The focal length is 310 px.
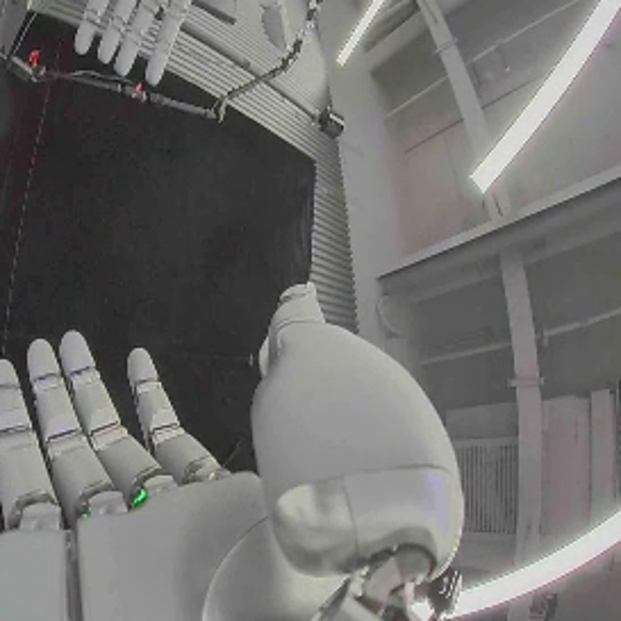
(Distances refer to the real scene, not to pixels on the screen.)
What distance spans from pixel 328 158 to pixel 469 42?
6.289 feet

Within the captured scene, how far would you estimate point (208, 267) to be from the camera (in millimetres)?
1005

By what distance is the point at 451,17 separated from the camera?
2.35m

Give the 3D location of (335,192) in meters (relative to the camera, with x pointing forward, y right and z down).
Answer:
(1.871, 0.169, -0.585)

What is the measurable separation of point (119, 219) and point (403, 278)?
6.505 ft

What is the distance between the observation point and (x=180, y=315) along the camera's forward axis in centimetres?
90.8

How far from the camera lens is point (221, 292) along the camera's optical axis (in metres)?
1.04

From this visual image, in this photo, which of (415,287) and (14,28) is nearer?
(14,28)

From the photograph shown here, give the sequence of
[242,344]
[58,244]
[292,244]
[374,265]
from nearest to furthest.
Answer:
[58,244], [242,344], [292,244], [374,265]

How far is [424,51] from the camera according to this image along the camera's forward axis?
268.5cm

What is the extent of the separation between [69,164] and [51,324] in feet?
1.24

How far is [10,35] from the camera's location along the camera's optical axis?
0.31 m

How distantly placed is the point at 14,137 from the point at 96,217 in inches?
12.46

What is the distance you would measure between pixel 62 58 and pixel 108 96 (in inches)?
7.36

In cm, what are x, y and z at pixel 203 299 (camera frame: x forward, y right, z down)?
(98.1, -35.7, -3.0)

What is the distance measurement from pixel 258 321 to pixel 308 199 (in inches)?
24.41

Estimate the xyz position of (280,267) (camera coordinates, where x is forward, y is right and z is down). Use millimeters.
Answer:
(1293, -124, -147)

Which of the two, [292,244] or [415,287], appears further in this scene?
[415,287]

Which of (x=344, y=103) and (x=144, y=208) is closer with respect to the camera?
(x=144, y=208)

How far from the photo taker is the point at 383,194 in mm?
2549

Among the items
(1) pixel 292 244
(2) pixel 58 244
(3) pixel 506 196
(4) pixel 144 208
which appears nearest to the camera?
(2) pixel 58 244

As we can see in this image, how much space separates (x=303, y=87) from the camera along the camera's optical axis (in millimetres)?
1906

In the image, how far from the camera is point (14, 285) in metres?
0.52
